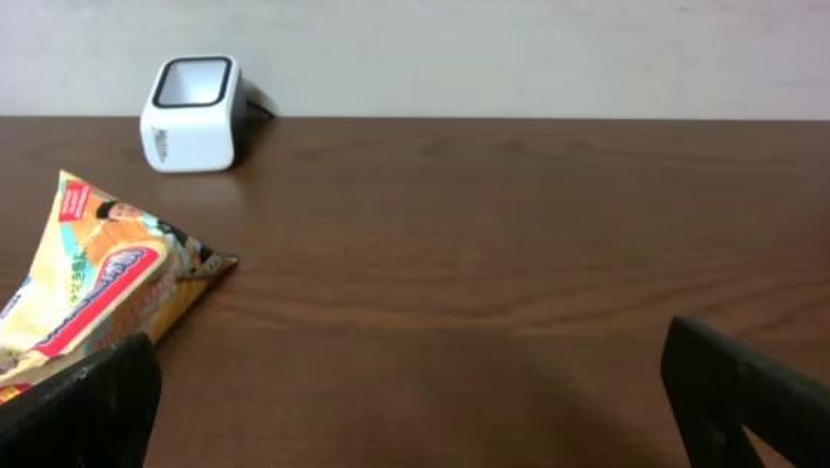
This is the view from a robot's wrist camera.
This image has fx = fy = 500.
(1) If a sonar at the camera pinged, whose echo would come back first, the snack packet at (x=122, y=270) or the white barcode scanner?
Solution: the snack packet
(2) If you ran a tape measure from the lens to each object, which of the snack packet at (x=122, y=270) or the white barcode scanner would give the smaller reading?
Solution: the snack packet
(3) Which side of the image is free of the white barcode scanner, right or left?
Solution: right
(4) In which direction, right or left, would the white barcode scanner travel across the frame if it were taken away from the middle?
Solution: left
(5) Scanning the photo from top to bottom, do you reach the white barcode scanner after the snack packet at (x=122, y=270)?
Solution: no
